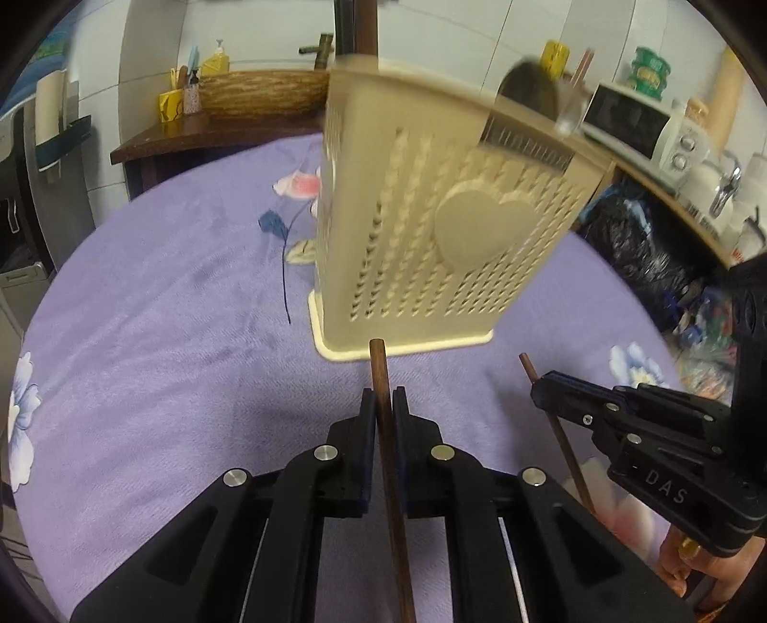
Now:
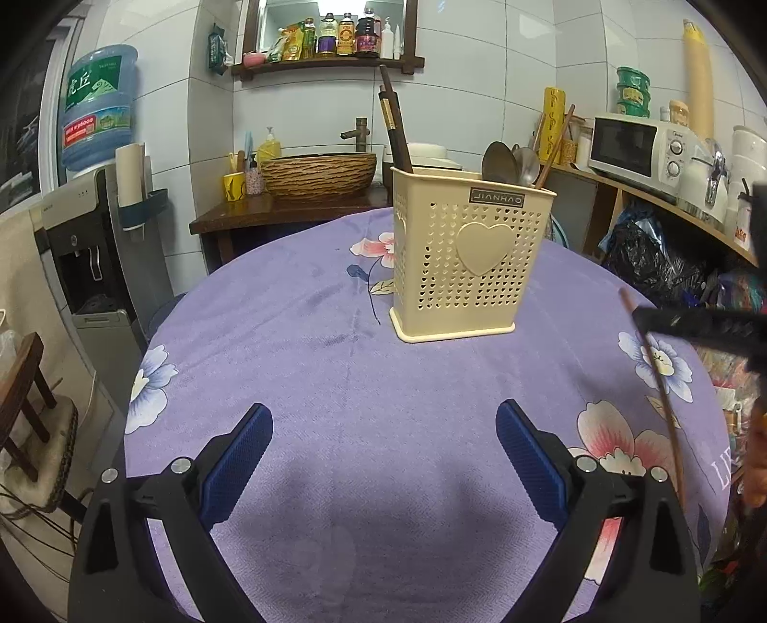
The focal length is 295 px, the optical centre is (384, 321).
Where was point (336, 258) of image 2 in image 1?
[252, 199]
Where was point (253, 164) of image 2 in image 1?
[194, 80]
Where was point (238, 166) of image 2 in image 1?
[178, 82]
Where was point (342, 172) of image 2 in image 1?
[289, 89]
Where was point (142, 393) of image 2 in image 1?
[14, 433]
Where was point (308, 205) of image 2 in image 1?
[245, 126]
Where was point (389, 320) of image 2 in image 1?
[305, 315]
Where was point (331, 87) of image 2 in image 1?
[299, 0]
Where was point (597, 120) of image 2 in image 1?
[600, 87]
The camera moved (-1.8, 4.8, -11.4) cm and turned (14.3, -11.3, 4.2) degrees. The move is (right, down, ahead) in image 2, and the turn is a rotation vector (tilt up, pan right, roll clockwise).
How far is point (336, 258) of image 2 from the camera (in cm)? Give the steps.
In image 1: (252, 199)
Lens distortion: too large to triangulate
Depth by eye ~ 43.5 cm
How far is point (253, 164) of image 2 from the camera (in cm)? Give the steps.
In image 1: (194, 80)
Lens distortion: too large to triangulate
Depth by eye ~ 94.2 cm
